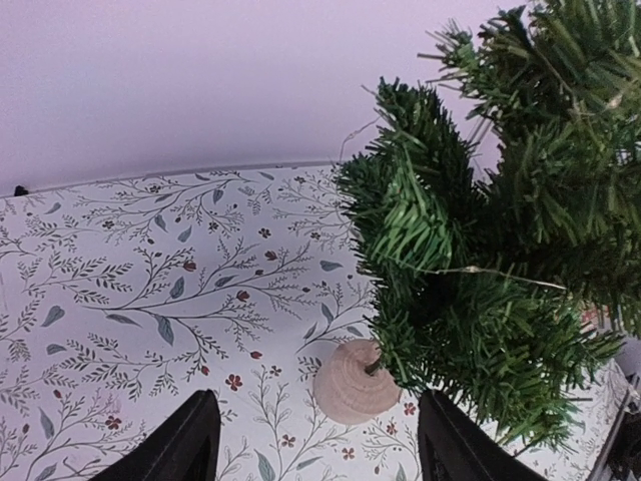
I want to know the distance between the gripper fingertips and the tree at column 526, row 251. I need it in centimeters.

11.0 cm.

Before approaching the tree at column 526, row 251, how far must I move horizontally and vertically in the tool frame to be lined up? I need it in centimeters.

9.2 cm to the right, 2.4 cm up.

